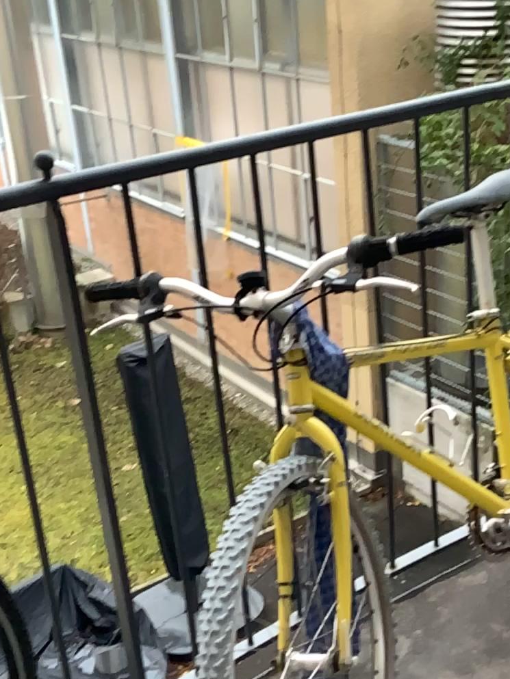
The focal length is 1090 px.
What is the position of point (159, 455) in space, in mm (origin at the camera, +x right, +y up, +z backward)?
(-156, -189, -1778)

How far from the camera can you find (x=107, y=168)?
163 cm

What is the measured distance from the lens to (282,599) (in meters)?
1.78

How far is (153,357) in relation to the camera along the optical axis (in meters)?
1.75

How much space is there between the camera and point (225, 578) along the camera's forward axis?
4.73ft

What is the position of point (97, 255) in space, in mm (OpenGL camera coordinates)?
(-243, 130, -1708)

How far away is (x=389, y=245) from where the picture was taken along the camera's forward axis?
5.17 feet

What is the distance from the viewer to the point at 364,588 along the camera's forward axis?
186 centimetres

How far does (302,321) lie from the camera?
5.66ft

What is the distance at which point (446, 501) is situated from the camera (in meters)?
2.26

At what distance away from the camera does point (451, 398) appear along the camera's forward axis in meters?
2.23

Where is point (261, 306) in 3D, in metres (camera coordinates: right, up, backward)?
(0.01, 0.05, -1.69)
